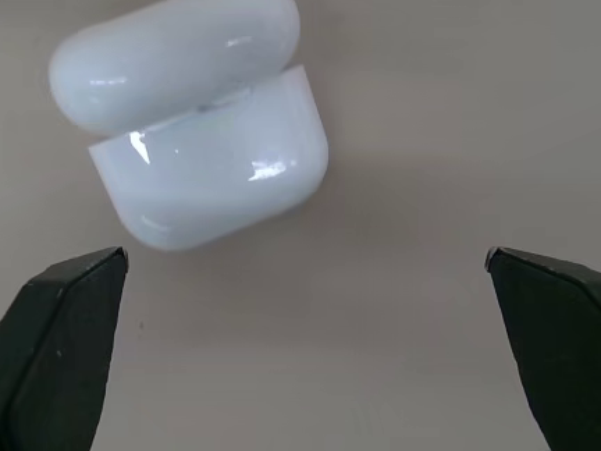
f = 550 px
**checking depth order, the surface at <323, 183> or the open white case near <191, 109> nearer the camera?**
open white case near <191, 109>

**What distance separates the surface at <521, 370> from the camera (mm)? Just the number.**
93

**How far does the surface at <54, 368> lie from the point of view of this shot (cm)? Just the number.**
6.5

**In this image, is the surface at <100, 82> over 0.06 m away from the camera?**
Yes

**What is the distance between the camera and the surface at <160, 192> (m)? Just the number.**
0.112

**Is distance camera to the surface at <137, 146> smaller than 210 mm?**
Yes

